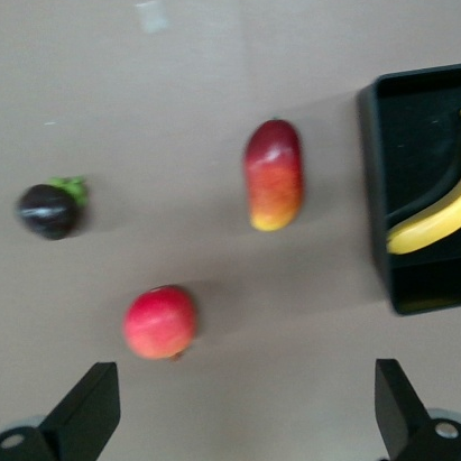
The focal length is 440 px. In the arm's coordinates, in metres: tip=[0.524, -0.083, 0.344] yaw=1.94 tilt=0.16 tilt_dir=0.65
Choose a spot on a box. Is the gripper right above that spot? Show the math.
Box: at (380, 223)
Spot straight below the gripper: (254, 196)
Gap right in the image ≈ 0.126 m
Gap up in the image ≈ -0.024 m
Image right, in the arm's axes = (cos(yaw), sin(yaw)) = (cos(1.94), sin(1.94)) = (-0.361, 0.933)
Image up, in the arm's axes = (-sin(yaw), cos(yaw)) = (-0.933, -0.361)
Move = gap right * image right + gap up * image up = 0.126 * (-0.361, 0.933) + (-0.024) * (-0.933, -0.361) = (-0.023, 0.126) m
Target = tip + move = (0.524, -0.083) + (-0.023, 0.126) = (0.501, 0.043) m
Distance to move = sqrt((-0.023)^2 + 0.126^2) = 0.128 m
Lined up (within 0.02 m)? 0.128 >= 0.02, so no
